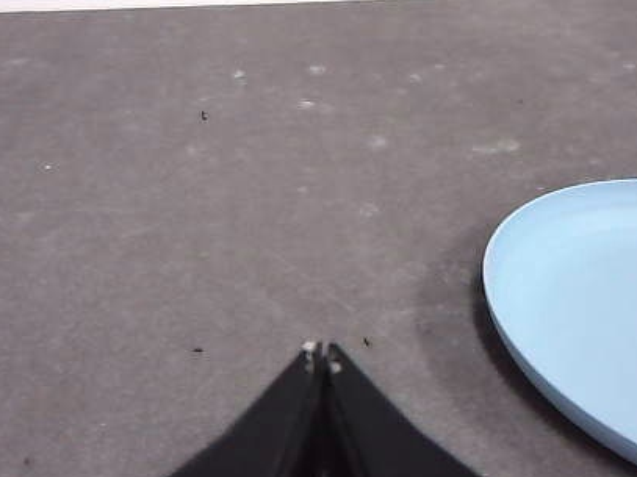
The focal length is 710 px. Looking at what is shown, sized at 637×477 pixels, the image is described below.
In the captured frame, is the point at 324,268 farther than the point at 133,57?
No

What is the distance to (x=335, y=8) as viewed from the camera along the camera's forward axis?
0.72 meters

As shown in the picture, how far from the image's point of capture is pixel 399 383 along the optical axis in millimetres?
287

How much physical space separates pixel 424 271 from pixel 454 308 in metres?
0.03

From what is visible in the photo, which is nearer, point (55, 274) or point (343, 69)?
point (55, 274)

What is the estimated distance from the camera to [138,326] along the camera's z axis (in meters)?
0.32

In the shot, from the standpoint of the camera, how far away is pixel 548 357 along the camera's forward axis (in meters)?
0.29

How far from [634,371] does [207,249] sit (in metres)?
0.20

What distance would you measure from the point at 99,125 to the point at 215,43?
0.18m

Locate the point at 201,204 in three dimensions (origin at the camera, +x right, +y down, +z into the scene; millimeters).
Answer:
(-67, -20, 402)

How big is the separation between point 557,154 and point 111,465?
0.33 meters

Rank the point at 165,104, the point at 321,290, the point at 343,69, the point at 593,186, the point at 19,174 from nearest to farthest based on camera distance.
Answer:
1. the point at 321,290
2. the point at 593,186
3. the point at 19,174
4. the point at 165,104
5. the point at 343,69

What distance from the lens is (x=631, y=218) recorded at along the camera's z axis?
37.7cm

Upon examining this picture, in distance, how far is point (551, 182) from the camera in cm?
42.5

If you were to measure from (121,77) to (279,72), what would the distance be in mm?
126

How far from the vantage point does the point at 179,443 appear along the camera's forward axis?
0.26 metres

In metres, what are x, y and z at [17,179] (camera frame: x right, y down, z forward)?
(-0.180, -0.036, 0.427)

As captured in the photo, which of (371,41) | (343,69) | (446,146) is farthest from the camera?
(371,41)

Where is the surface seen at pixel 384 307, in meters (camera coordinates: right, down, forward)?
(0.030, 0.032, 0.327)

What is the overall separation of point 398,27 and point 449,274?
1.284 ft

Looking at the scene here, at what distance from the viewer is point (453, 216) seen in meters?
0.39

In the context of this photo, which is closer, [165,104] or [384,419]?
[384,419]

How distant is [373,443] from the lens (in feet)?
0.30
